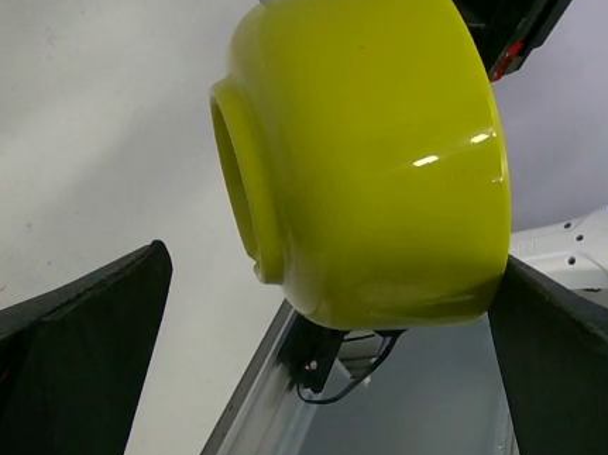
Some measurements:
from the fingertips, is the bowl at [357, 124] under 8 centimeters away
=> Yes
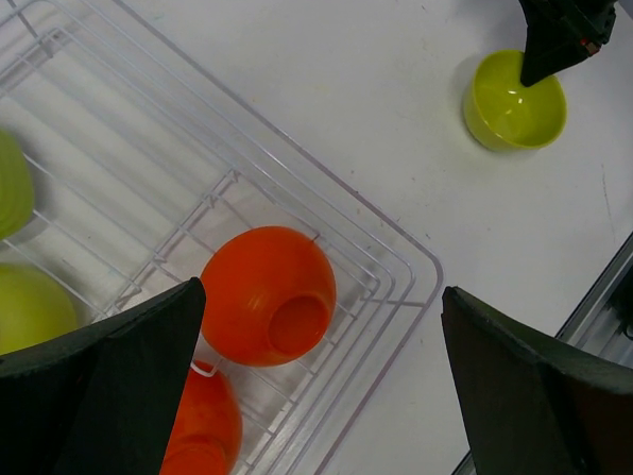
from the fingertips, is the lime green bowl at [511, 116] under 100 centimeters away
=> Yes
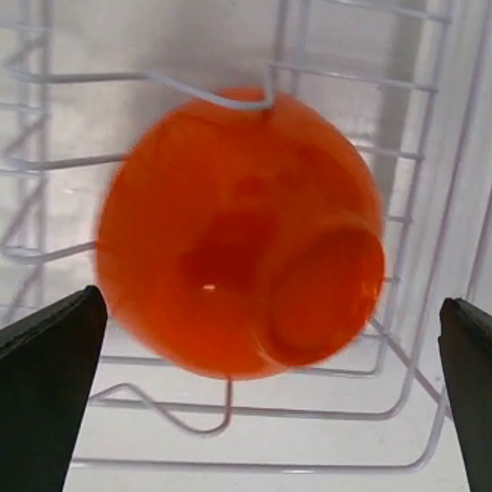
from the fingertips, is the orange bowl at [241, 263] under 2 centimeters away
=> No
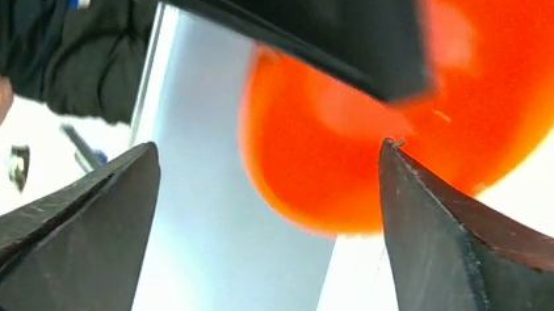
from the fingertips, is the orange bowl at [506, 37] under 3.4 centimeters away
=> No
